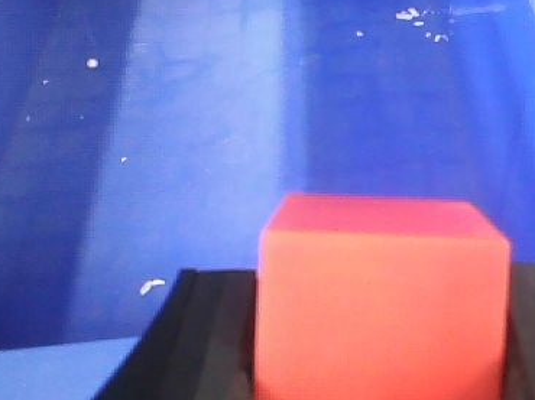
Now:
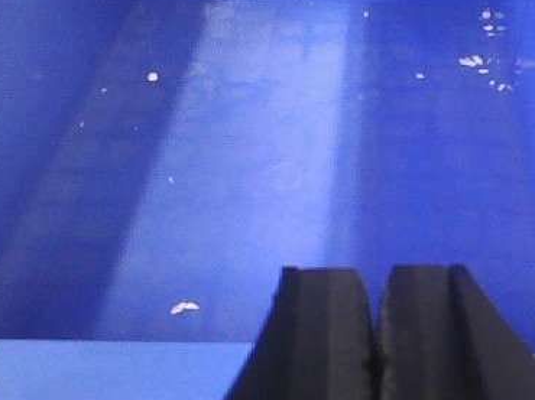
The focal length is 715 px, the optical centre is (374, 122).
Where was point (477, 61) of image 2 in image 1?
[413, 14]
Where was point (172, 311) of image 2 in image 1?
[141, 290]
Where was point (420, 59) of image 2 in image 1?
[357, 18]
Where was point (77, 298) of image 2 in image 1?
[45, 290]
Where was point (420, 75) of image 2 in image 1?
[359, 33]
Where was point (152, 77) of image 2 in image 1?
[92, 63]
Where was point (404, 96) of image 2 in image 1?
[344, 56]
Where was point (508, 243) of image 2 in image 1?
[452, 190]
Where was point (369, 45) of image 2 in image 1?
[306, 8]
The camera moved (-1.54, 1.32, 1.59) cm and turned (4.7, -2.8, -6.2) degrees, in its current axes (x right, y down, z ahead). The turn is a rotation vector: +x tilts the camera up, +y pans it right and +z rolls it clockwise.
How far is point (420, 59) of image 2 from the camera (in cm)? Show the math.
Match in image 1: (357, 18)
Lens distortion: small
Without the rotation = (357, 18) rotated by (-4.7, 2.8, 6.2) degrees = (400, 78)
Shift in x = 400 - 420 = -20 px
Pixels from centre = 400 - 374 = 26 px
Depth = (focal length * move right - pixels from centre * move ahead) / shift = (715 * (-1.54) - 26 * 1.59) / (-20) = (-1101.1 - 41.34) / (-20) = -1142.44 / (-20) = 57.1 cm
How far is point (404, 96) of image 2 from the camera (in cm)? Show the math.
Match in image 1: (344, 56)
Lens distortion: small
Without the rotation = (344, 56) rotated by (-4.7, 2.8, 6.2) degrees = (383, 114)
Shift in x = 383 - 404 = -21 px
Pixels from centre = 383 - 374 = 9 px
Depth = (focal length * move right - pixels from centre * move ahead) / shift = (715 * (-1.54) - 9 * 1.59) / (-21) = (-1101.1 - 14.31) / (-21) = -1115.41 / (-21) = 53.1 cm
